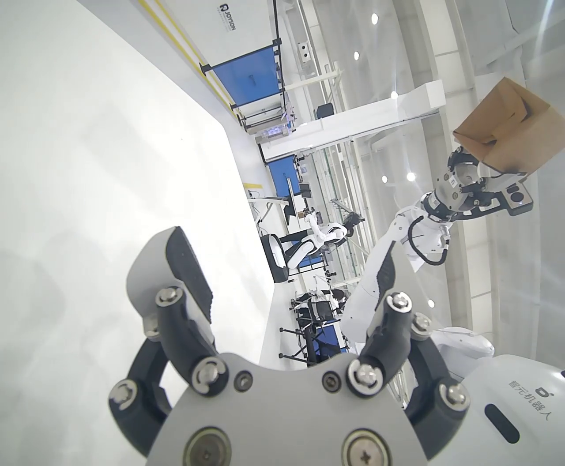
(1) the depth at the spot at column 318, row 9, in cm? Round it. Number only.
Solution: 480
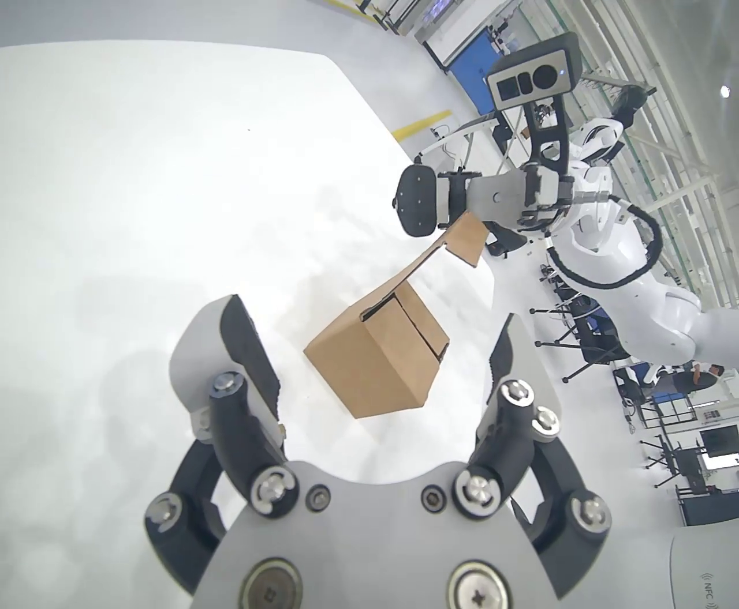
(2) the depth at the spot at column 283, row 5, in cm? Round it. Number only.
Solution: 189
